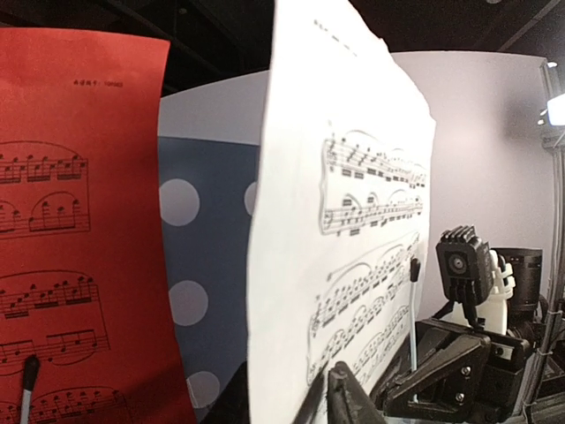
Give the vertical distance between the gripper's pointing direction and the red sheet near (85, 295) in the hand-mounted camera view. 1.0 inches up.
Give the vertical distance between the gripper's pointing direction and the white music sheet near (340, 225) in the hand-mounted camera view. 1.8 inches up.
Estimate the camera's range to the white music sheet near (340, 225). Roughly 3.8 inches.
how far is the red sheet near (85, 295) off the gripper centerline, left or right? 3.0 inches to the left.
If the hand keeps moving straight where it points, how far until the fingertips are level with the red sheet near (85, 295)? Roughly 0.2 inches.
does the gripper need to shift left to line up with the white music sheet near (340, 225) No.
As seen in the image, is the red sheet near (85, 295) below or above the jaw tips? Above.
